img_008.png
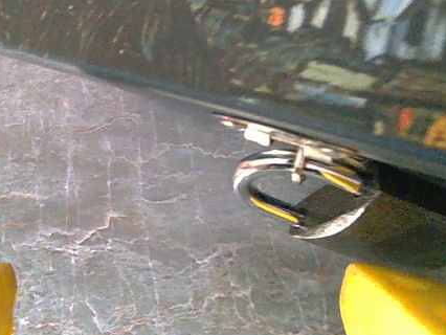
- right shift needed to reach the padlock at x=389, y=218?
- yes
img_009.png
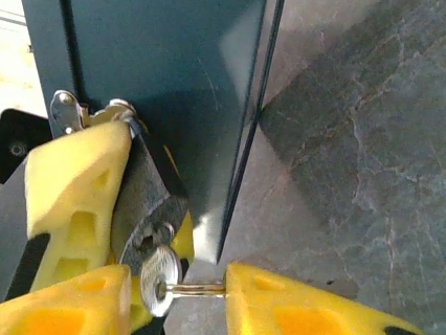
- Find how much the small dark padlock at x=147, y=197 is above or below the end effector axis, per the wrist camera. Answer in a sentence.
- In the gripper's frame, the small dark padlock at x=147, y=197's up/down displacement from the approach line is 7mm up.
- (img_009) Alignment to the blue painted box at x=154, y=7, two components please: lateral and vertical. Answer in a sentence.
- To point right at the blue painted box at x=154, y=7, I need to shift 7mm left and 54mm up.
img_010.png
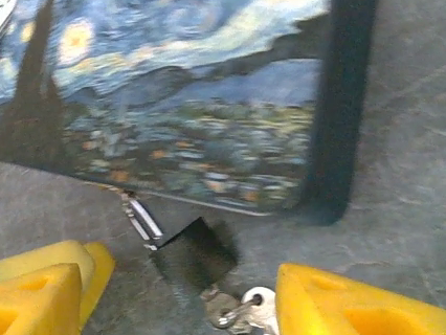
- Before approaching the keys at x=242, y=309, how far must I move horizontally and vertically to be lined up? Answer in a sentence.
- To face the keys at x=242, y=309 head-on, the hand should translate 29mm right and 83mm down.
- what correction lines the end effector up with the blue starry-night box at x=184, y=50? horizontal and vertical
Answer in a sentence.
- For a straight-on approach to the blue starry-night box at x=184, y=50, shift the end effector 2mm right and 33mm up.
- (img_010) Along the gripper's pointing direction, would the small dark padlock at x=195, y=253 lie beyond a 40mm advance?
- yes
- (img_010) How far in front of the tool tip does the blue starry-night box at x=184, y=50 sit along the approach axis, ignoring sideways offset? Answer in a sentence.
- Projected onto the approach axis, the distance from the fingertips to the blue starry-night box at x=184, y=50 comes to 79mm.
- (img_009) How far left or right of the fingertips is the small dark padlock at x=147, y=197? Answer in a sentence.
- To be in line with the small dark padlock at x=147, y=197, the fingertips should slide 8mm left.
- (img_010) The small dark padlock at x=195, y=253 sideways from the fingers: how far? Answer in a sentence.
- The left-right offset of the small dark padlock at x=195, y=253 with respect to the end effector is 7mm right.
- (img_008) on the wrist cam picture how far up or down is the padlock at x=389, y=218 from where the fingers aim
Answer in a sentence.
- Aligning the fingers with the padlock at x=389, y=218, as seen in the wrist camera, takes a vertical move of 20mm up.
